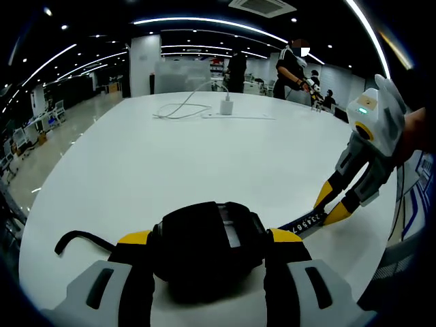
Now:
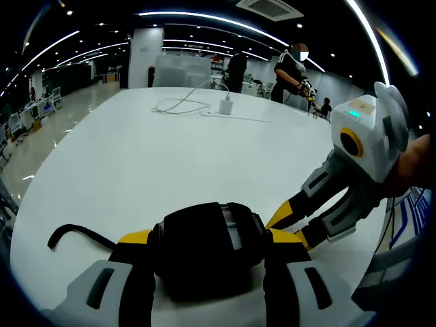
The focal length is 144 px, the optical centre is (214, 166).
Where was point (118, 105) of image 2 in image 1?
[120, 114]
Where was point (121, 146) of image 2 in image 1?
[124, 153]
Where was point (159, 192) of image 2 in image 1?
[161, 195]
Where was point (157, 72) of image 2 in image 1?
[157, 79]
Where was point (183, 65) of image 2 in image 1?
[183, 70]
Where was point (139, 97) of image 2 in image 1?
[140, 105]
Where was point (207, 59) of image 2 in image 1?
[206, 62]
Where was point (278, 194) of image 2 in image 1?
[283, 191]
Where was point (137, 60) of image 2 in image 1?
[137, 68]
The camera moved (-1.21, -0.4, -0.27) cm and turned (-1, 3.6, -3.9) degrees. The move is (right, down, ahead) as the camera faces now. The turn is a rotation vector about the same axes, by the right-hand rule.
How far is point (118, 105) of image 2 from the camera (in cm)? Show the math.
Same point in image 1: (120, 114)
Lens distortion: too large to triangulate
Depth ~ 46.4 cm
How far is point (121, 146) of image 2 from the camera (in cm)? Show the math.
Same point in image 1: (124, 153)
Lens distortion: too large to triangulate
Depth ~ 25.1 cm
